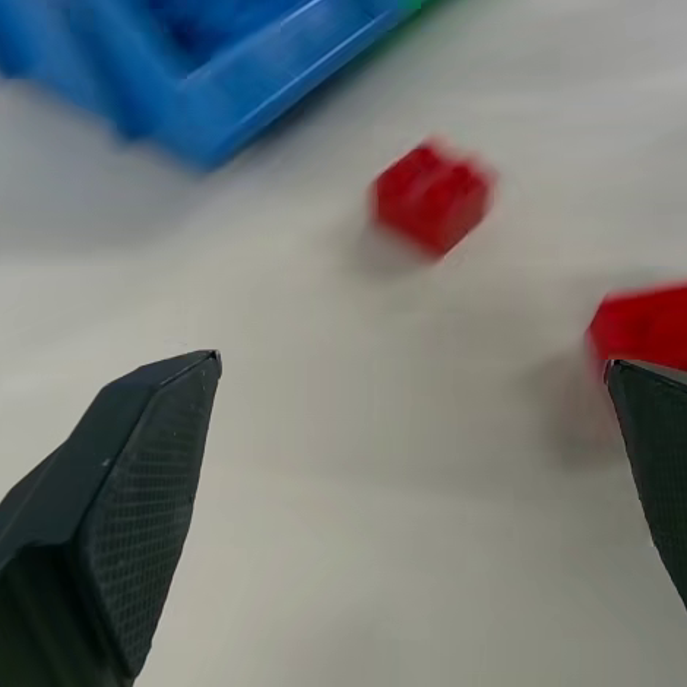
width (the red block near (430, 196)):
36 millimeters.
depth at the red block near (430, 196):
192 millimeters.
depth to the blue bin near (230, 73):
203 millimeters.
